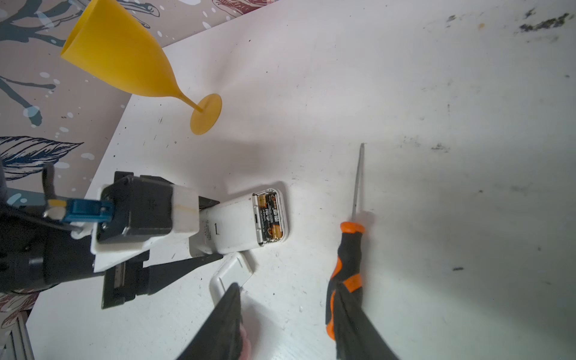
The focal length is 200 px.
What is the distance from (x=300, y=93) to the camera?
0.841 ft

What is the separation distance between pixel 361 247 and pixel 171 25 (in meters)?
0.66

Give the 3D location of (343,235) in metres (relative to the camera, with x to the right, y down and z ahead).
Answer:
(0.047, 0.046, 0.169)

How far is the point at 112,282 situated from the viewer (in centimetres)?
16.1

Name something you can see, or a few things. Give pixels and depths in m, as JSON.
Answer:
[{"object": "slim-shafted screwdriver", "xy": [349, 249], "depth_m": 0.161}]

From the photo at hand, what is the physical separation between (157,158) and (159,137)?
0.05 m

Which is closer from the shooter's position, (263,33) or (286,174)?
(286,174)

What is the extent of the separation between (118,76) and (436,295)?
1.189 feet

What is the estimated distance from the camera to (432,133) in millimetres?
170

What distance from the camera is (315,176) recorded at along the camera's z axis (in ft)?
0.69

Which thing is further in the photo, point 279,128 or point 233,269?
point 279,128

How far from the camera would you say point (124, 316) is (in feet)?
0.97

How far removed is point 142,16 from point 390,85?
66.1 cm

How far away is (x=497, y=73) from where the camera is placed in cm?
16.0

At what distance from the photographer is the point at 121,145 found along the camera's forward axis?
19.67 inches

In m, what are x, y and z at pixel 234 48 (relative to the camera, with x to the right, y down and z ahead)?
(-0.097, -0.221, 0.370)

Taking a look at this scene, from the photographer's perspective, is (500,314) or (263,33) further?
(263,33)

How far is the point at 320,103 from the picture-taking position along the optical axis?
0.24m
